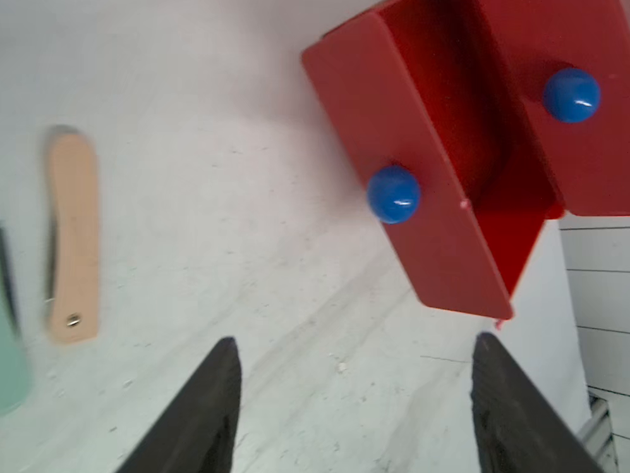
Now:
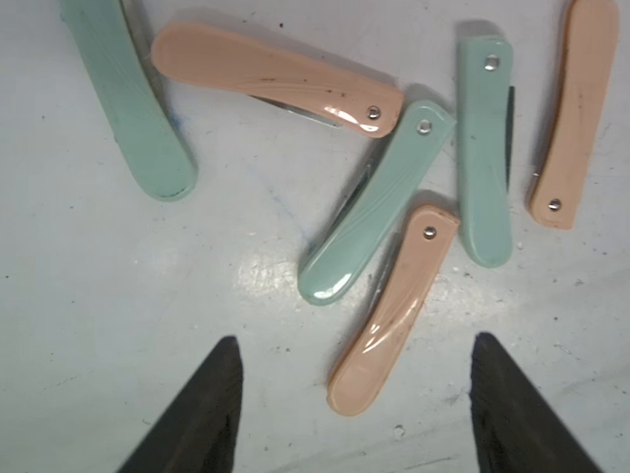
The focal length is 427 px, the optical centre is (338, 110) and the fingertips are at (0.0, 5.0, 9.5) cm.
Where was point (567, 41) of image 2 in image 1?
[52, 178]
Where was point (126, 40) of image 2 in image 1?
out of view
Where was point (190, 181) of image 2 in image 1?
out of view
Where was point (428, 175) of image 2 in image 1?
out of view
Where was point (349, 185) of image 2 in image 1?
out of view
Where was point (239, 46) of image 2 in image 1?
out of view
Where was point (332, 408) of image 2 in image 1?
out of view
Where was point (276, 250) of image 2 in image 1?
out of view
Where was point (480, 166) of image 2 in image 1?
out of view
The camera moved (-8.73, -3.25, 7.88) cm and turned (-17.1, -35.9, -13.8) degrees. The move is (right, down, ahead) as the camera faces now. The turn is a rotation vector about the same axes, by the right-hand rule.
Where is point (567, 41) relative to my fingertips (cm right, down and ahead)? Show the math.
In image 1: (52, 178)
Lens distortion: small
Corrected for the turn = (52, 178) rotated by (17.1, 35.9, 13.8) degrees = (360, 17)
Shift in x = 360 - 567 = -207 px
Pixels from centre = 360 - 338 = 22 px
Depth = (focal length × move right - pixels from centre × move ahead) / shift = (427 × (-8.73) - 22 × 7.88) / (-207) = (-3727.71 - 173.36) / (-207) = -3901.07 / (-207) = 18.8 cm
Right of the camera ≈ 10.1 cm
Down from the camera ≈ -2.8 cm
Offset = (right, down, depth) - fingertips = (10.1, -2.8, 18.8) - (0.0, 5.0, 9.5) = (10.1, -7.8, 9.3) cm
Between the fingers? no
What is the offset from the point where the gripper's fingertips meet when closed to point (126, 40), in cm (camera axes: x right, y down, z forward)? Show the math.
In image 1: out of view, so can't triangulate
Estimated depth ≈ 16.2 cm
Right of the camera ≈ -8.1 cm
Down from the camera ≈ -2.5 cm
Offset = (right, down, depth) - fingertips = (-8.1, -2.5, 16.2) - (0.0, 5.0, 9.5) = (-8.1, -7.5, 6.7) cm
Between the fingers? no
